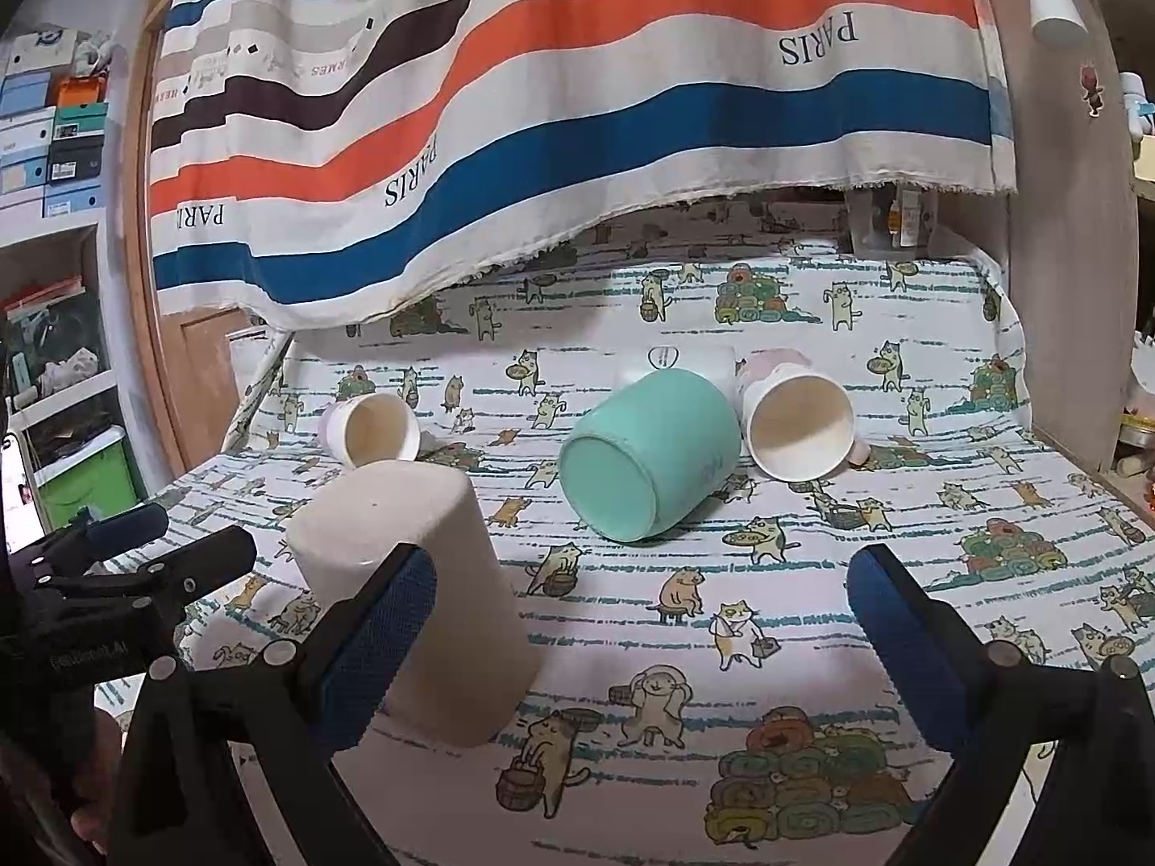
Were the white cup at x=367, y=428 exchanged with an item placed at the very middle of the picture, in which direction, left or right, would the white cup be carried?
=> Right
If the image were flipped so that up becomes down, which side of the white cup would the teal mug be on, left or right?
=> Right
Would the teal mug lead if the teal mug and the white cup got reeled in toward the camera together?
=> Yes
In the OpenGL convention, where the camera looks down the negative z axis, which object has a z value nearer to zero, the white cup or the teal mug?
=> The teal mug
